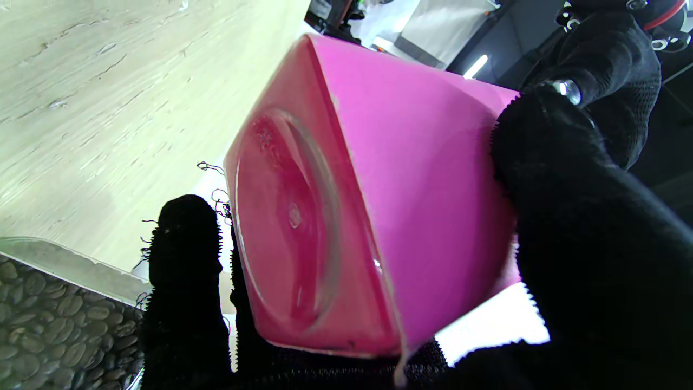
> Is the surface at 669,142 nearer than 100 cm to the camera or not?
No
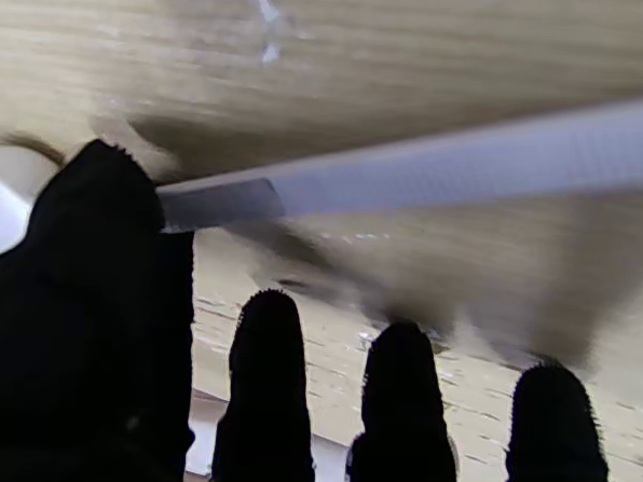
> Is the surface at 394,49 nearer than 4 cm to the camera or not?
No
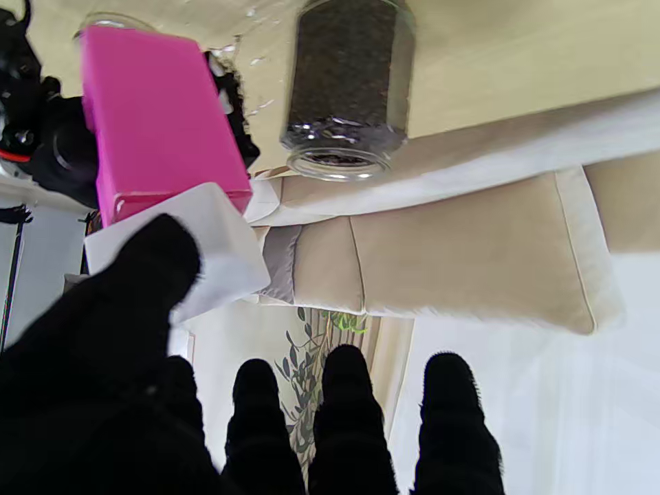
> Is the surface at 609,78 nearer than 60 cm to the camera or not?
Yes
